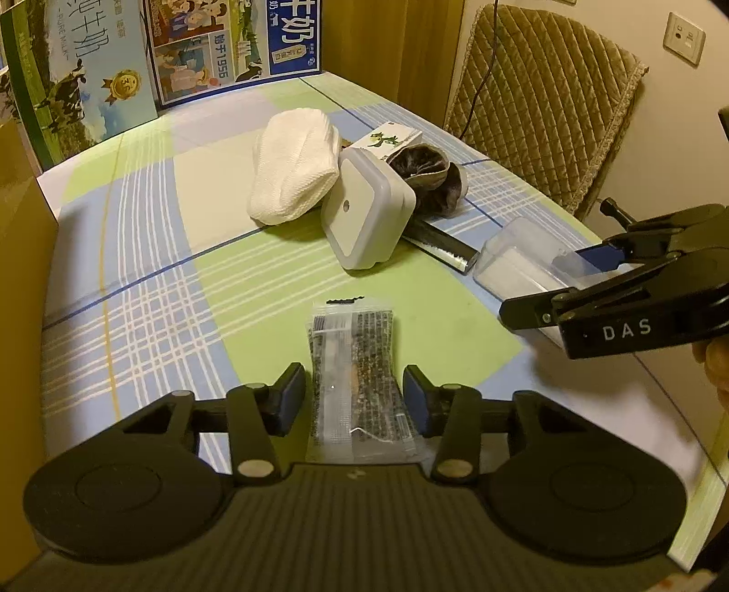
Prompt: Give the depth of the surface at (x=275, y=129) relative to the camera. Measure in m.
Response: 0.218 metres

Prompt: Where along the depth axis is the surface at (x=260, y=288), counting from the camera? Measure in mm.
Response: 208 millimetres

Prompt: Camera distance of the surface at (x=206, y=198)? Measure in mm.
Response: 266 millimetres

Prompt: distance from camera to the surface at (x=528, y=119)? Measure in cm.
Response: 61.7 centimetres

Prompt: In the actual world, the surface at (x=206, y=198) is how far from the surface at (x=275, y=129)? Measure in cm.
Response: 9.4 centimetres

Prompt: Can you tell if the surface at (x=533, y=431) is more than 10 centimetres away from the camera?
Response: Nope

